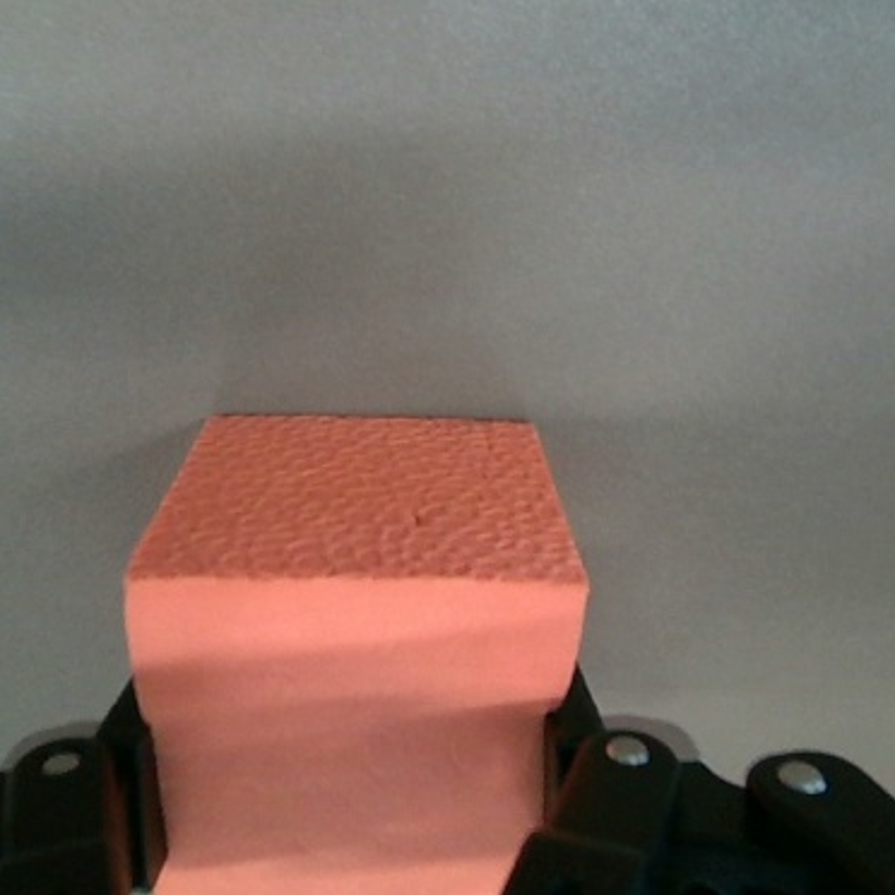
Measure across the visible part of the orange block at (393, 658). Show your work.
Physical span ≈ 5.9 cm
Opposite edges: (131, 658), (573, 658)
Span in pixels = 573 − 131 = 442 px
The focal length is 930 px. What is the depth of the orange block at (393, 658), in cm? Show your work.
Depth = focal length × physical span ÷ span in pixels = 930 × 5.9 ÷ 442 = 12.4 cm
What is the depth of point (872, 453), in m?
0.179
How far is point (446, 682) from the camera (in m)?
0.125
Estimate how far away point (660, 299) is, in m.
0.170
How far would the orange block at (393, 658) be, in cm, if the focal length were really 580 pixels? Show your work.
Depth = focal length × physical span ÷ span in pixels = 580 × 5.9 ÷ 442 = 7.7 cm
